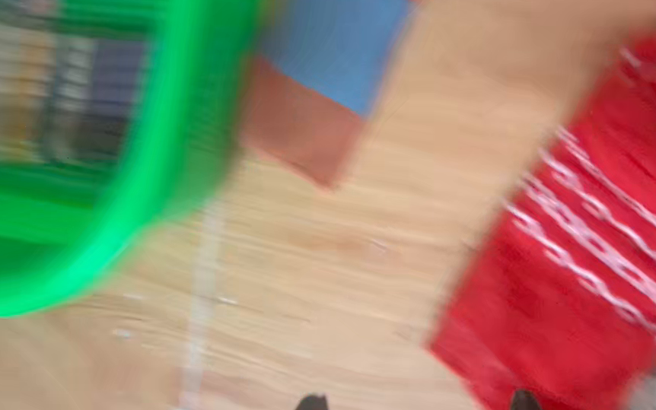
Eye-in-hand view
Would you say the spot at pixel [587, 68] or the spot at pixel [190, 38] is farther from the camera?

Of the pair the spot at pixel [587, 68] and the spot at pixel [190, 38], the one farther out is the spot at pixel [587, 68].

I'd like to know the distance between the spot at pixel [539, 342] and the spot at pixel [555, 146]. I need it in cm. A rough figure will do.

The distance separating the spot at pixel [539, 342] and the spot at pixel [555, 146] is roughly 8cm.

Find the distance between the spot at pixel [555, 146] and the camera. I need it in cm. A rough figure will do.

The distance from the camera to the spot at pixel [555, 146] is 21cm.

